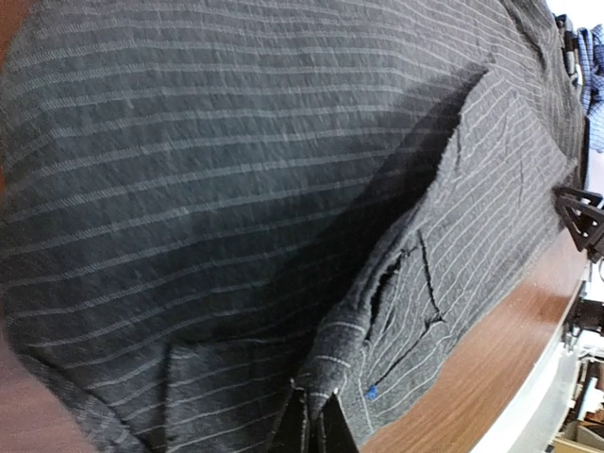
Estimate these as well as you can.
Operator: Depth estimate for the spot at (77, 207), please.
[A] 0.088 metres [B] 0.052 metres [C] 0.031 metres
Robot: A
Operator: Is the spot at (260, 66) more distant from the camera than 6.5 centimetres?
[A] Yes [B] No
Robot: A
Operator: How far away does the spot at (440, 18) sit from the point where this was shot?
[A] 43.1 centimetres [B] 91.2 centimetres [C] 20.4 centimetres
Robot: C
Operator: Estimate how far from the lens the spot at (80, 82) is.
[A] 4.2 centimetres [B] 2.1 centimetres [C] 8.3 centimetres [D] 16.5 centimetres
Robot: C
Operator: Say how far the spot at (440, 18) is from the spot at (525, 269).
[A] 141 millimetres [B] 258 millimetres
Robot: B
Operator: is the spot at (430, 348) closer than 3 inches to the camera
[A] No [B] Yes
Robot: A
